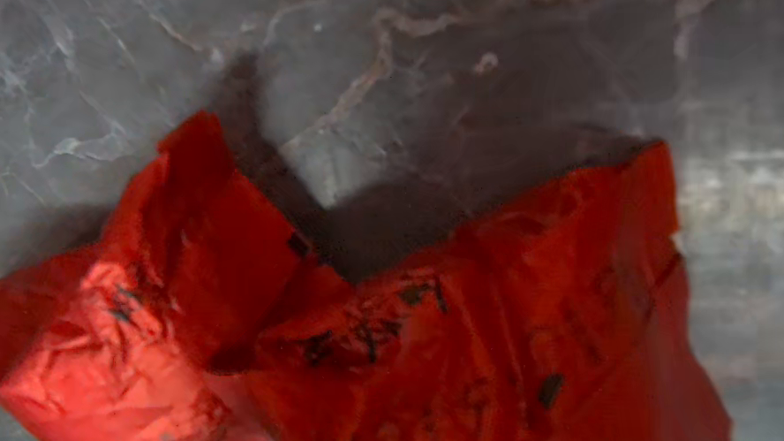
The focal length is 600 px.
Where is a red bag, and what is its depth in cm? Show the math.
Position in the image: (88, 340)
Opposite edges: (41, 440), (291, 226)
Span in pixels = √((291 - 41)² + (440 - 226)²) = 329 px
Physical span ≈ 6.2 cm
Distance = focal length × physical span / span in pixels = 600 × 6.2 / 329 = 11.3 cm
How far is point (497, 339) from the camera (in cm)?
8.6
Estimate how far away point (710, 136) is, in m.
0.097
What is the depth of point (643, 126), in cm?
10.0
